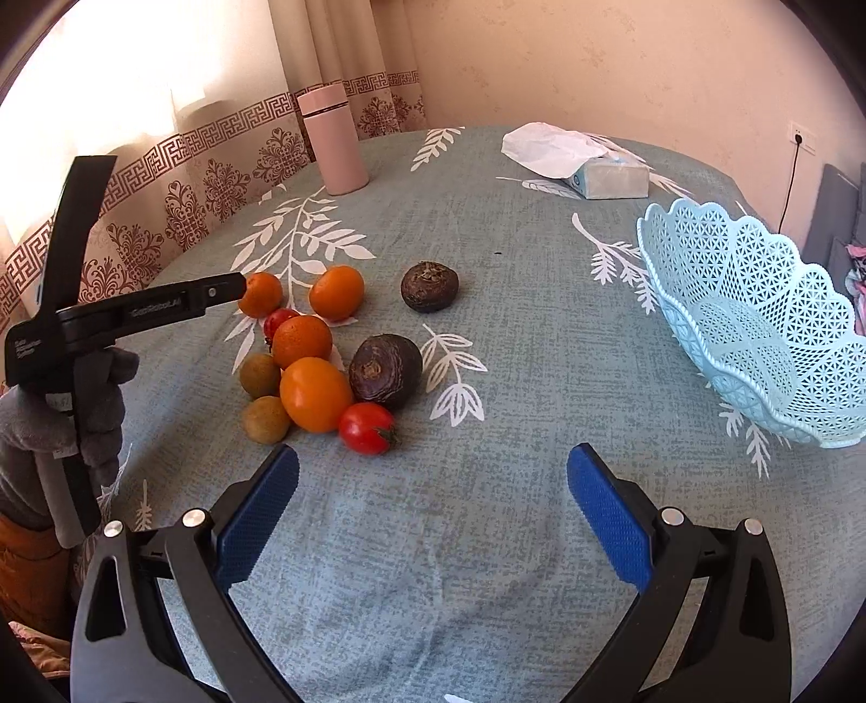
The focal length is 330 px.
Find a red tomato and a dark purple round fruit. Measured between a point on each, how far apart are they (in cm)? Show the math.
Red tomato: at (365, 423), depth ≈ 14.8 cm
Dark purple round fruit: at (386, 362), depth ≈ 16.7 cm
Gap across the image ≈ 2.8 cm
Depth gap = 16.7 - 14.8 = 1.9 cm
Total distance = √(gap across the image² + depth gap²) = √(2.8² + 1.9²) = 3.4 cm
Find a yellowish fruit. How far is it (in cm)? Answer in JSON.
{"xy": [266, 420], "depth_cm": 15.7}
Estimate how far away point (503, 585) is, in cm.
10.5
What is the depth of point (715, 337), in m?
0.16
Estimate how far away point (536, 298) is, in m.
0.21
